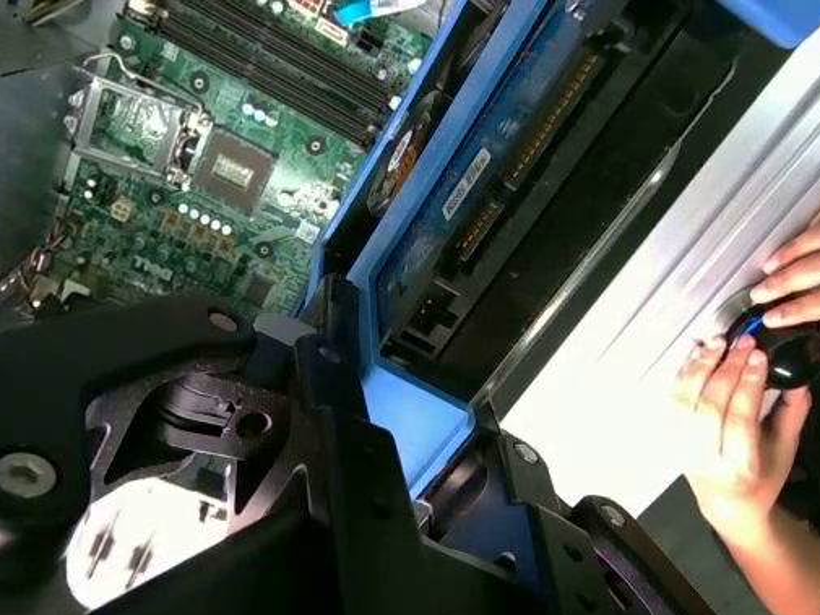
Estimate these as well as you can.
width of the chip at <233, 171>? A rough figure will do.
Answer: 4 cm
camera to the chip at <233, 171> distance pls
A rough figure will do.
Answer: 39 cm
